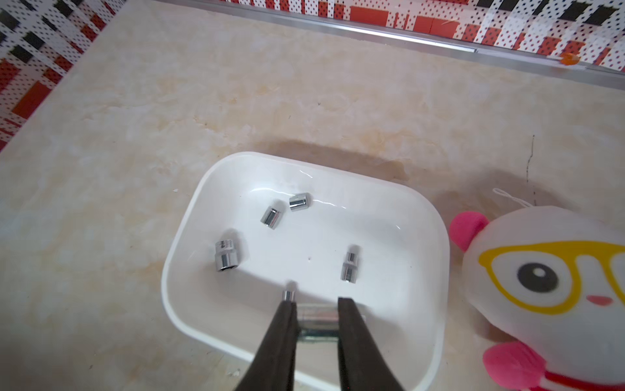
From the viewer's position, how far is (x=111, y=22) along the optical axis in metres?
0.44

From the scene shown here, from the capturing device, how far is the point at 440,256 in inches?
7.24

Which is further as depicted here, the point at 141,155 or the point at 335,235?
the point at 141,155

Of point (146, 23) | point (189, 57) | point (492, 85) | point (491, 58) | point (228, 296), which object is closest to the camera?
point (228, 296)

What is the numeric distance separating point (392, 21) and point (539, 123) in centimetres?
27.7

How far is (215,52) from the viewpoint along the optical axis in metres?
0.39

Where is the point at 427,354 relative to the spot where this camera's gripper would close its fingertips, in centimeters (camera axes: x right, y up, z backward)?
(8.6, -6.4, -7.0)

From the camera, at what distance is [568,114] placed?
0.954ft

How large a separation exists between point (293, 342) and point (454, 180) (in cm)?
27.7

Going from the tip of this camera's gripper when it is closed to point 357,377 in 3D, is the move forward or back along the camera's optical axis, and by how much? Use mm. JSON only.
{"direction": "back", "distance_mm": 37}

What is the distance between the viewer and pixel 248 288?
0.823ft

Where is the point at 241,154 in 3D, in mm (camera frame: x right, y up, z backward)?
(-77, 38, -235)

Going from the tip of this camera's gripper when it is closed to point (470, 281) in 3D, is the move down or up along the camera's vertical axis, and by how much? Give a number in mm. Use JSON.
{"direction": "down", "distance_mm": 25}

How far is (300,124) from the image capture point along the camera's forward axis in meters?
0.32

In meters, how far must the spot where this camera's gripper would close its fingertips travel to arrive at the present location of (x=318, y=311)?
0.003

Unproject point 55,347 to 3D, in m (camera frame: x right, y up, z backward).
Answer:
(-0.297, -0.166, -0.251)

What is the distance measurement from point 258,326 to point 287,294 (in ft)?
0.15

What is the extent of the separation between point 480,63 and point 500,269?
302 millimetres

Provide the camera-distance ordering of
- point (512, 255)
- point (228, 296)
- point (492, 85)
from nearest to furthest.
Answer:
point (512, 255), point (228, 296), point (492, 85)

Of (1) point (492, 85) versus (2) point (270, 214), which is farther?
(1) point (492, 85)

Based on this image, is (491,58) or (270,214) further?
(491,58)

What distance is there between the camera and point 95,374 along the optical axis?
0.24m

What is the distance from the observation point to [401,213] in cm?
23.1

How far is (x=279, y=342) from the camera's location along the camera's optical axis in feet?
0.23

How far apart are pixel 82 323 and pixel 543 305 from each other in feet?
1.50

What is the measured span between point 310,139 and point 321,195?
8.7cm

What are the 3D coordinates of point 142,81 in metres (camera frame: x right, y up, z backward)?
(-0.299, 0.179, -0.379)
